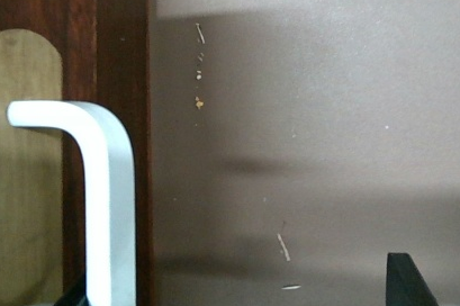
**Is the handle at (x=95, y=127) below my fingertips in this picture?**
no

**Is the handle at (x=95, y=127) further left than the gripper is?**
yes

